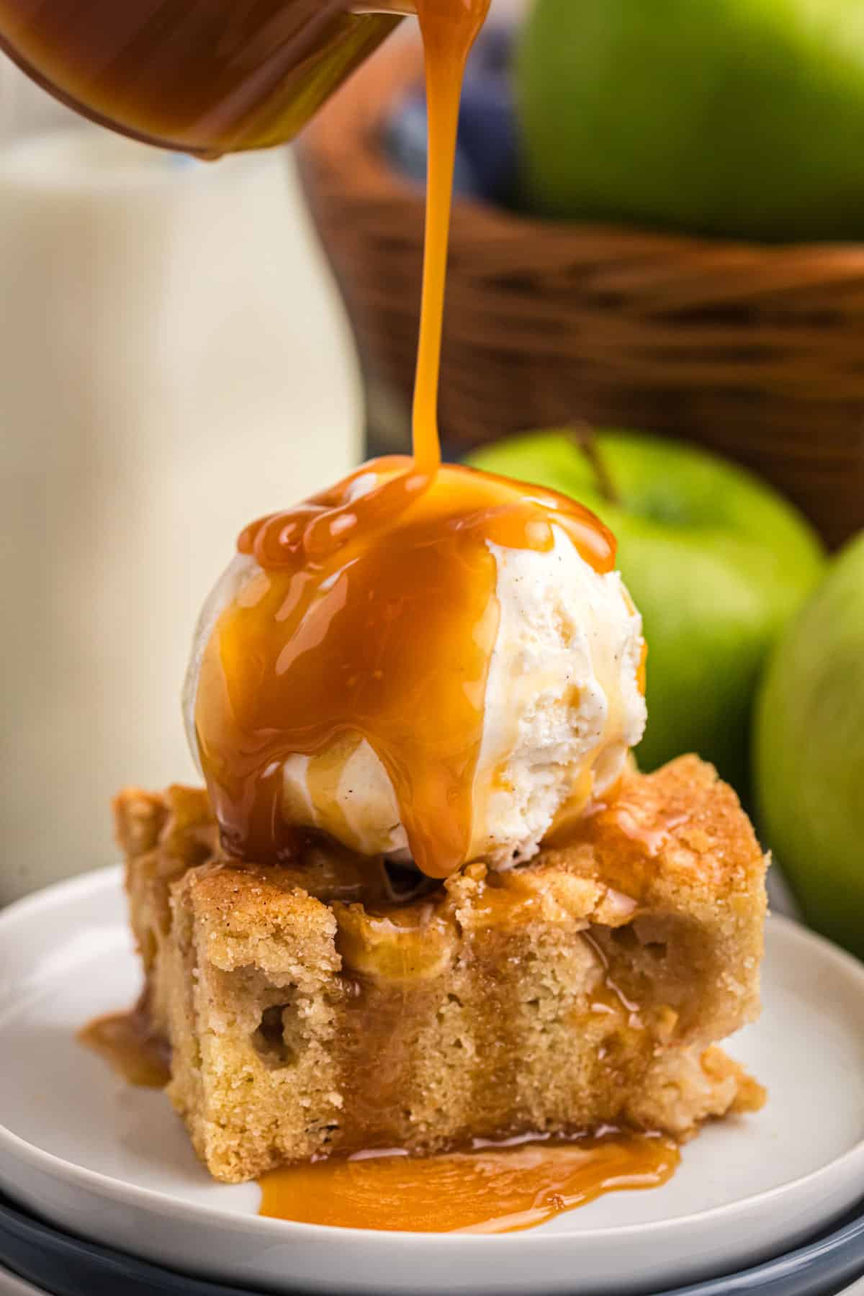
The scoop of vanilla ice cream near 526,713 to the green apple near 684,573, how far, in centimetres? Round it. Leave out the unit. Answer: 12
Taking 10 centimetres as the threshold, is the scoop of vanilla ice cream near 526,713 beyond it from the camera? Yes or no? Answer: Yes
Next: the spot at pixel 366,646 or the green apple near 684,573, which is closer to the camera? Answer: spot at pixel 366,646
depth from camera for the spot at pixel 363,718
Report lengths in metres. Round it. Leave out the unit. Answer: 0.29
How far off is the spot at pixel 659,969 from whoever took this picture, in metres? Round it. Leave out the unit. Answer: 0.31
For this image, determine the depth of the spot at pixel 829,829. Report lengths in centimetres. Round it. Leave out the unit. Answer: 37
